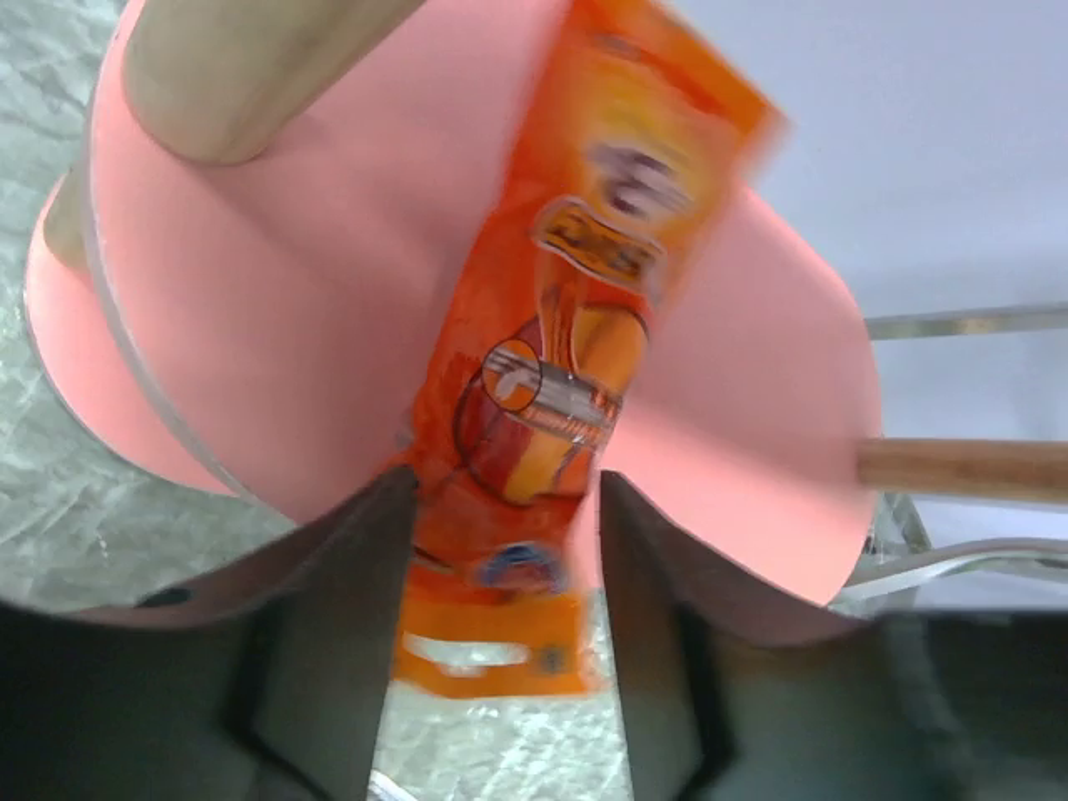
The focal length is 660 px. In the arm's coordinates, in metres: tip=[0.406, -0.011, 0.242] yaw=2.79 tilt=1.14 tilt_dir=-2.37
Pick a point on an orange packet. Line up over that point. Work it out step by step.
Orange packet: pixel (639, 132)
Spot straight below the gripper: (505, 482)
Error right in the image ~ 0.000 m
Error up in the image ~ 0.069 m
Image right, in the arm's axes = (cos(yaw), sin(yaw)) = (cos(2.79), sin(2.79)) = (-0.939, 0.344)
Image up, in the arm's axes = (-sin(yaw), cos(yaw)) = (-0.344, -0.939)
Move = error right * image right + error up * image up = 0.000 * (-0.939, 0.344) + 0.069 * (-0.344, -0.939) = (-0.024, -0.065) m
Target = tip + move = (0.406, -0.011) + (-0.024, -0.065) = (0.382, -0.076) m
Length of the move = sqrt((-0.024)**2 + (-0.065)**2) = 0.069 m
Lined up before moving (within 0.02 m)? 0.069 >= 0.02, so no
